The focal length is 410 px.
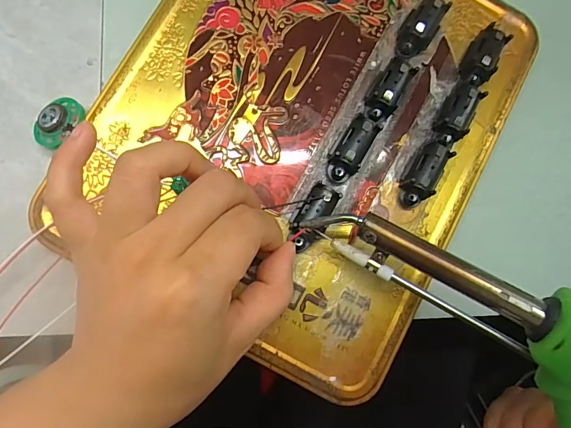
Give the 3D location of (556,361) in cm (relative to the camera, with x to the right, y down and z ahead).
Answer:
(10.2, 5.6, 15.7)

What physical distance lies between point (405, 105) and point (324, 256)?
0.303 feet

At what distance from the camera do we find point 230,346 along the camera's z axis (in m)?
0.164

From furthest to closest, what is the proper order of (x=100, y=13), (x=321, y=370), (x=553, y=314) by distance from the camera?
(x=100, y=13)
(x=321, y=370)
(x=553, y=314)

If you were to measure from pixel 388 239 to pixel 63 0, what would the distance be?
0.697 feet

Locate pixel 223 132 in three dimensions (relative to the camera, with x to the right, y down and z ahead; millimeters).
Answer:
(-32, -41, 210)

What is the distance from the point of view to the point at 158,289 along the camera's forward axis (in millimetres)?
137

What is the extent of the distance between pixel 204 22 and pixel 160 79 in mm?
39

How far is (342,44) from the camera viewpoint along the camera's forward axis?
0.222 metres

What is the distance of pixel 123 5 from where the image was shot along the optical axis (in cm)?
23.1

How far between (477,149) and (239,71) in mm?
134

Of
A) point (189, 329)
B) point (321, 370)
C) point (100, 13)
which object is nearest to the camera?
point (189, 329)

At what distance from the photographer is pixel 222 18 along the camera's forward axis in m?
0.216

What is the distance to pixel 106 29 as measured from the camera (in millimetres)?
224

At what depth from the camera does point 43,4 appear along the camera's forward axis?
0.724 ft

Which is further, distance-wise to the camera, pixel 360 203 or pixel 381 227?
pixel 360 203

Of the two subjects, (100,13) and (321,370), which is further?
(100,13)

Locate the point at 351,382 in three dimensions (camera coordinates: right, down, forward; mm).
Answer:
(32, 83, 204)

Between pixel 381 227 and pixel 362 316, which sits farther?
pixel 362 316

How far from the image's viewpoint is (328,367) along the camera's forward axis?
0.203m

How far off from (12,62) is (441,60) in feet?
0.754

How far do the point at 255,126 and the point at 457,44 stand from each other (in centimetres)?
12.2

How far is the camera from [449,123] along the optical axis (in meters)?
0.211
